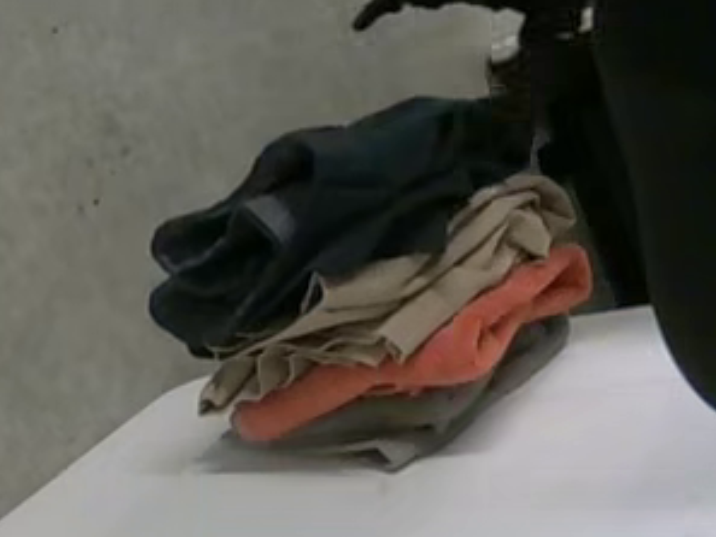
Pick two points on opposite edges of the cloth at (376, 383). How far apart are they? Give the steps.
Real size ~ 24.7 cm
Opposite edges: (258, 442), (589, 278)
Size in the image = sqrt((589 - 258)**2 + (442 - 278)**2) = 369 px
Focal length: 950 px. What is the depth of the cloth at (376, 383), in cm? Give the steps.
Depth = focal length * real size / size in the image = 950 * 24.7 / 369 = 63.6 cm
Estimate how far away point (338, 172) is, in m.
0.57
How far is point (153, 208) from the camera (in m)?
1.03
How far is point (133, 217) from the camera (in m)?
1.00
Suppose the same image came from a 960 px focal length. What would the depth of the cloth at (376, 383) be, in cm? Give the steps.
Depth = focal length * real size / size in the image = 960 * 24.7 / 369 = 64.3 cm
